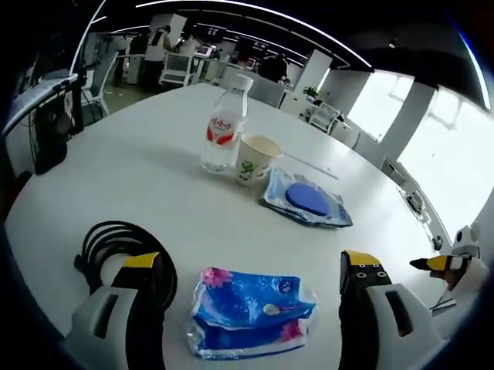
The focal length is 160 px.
Q: More than 3 cm wide: is that true of the paper cup? Reply YES or NO.
A: YES
Q: how big is the paper cup lengthwise
Use cm.
A: Around 9.0 cm, longest side.
Q: Depth check: which is nearer the camera, the paper cup or the thin white stick?
A: The paper cup, by the look of it.
Q: The blue tissue pack — depth? Use cm.
A: It's roughly 13.0 cm from the lens.
Q: How far away from the viewer does the white table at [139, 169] sit? Use cm.
A: That's 23.1 cm.
